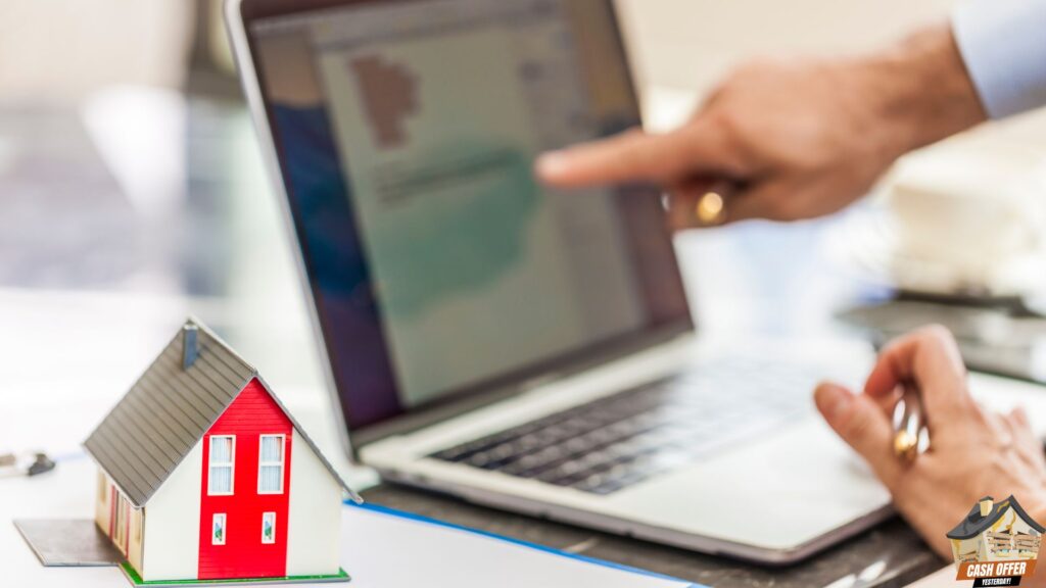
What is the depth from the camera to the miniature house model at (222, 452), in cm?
95.7
